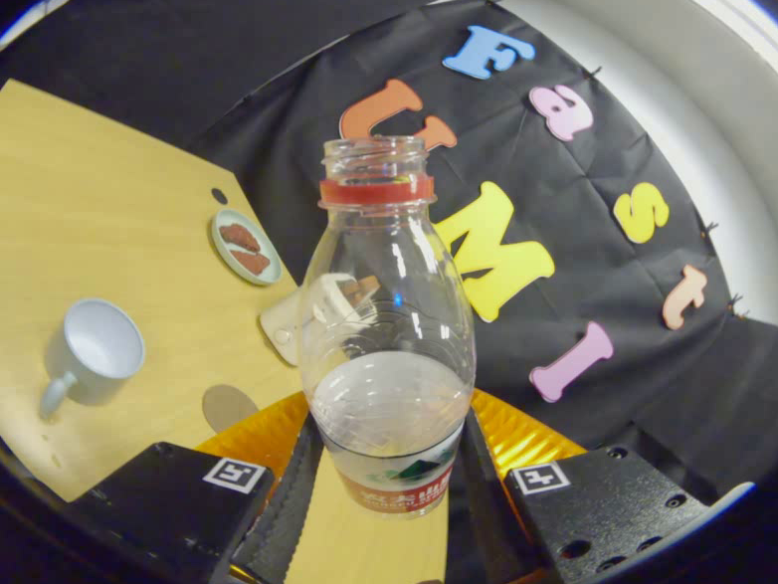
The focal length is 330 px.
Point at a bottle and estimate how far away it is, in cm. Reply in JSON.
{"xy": [388, 339], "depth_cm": 8.9}
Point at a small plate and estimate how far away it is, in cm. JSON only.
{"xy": [229, 218], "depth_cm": 68.7}
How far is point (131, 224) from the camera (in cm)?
41.6
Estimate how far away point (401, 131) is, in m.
0.942
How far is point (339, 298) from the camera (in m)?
0.090
